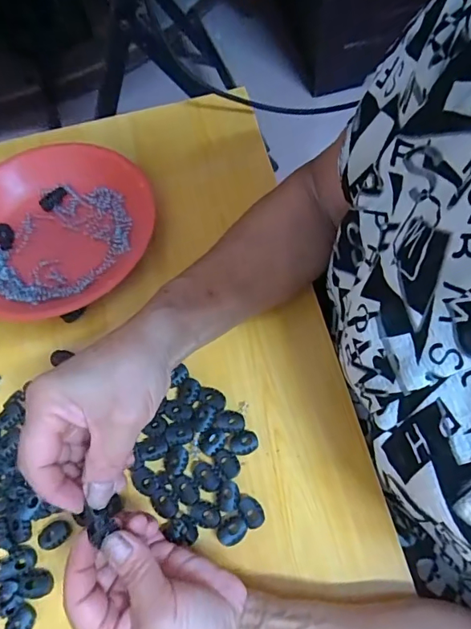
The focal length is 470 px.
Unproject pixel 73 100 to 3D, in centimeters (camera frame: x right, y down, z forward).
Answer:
(-46.1, -60.7, 134.8)

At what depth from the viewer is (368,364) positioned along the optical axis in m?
0.276

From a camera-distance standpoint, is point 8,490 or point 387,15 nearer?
point 8,490

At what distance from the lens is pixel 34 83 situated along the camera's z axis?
4.125 feet

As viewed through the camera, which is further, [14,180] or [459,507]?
[14,180]

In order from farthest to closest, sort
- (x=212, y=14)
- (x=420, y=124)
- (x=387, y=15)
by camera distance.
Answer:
1. (x=212, y=14)
2. (x=387, y=15)
3. (x=420, y=124)

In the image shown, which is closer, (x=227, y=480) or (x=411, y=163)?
(x=411, y=163)

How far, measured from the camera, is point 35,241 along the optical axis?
46.2cm

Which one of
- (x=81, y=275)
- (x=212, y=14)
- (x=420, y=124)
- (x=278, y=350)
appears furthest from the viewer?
(x=212, y=14)

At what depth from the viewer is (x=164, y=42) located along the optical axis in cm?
131.2

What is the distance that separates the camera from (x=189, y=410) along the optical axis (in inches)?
14.77

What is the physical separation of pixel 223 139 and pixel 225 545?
1.288 feet

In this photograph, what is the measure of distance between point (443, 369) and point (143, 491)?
236 mm

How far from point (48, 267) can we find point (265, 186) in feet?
0.754

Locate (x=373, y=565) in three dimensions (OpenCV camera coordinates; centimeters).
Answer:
(9.7, 17.6, 32.7)

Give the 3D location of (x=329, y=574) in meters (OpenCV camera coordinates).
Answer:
(0.066, 0.182, 0.327)

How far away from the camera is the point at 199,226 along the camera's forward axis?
47.0 cm

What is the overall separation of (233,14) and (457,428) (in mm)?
1449

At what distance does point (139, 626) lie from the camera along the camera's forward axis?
24.6 centimetres

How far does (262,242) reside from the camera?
35.3cm

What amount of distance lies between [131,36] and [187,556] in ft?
4.344

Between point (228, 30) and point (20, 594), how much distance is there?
1.428m

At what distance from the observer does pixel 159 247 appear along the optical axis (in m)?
0.453
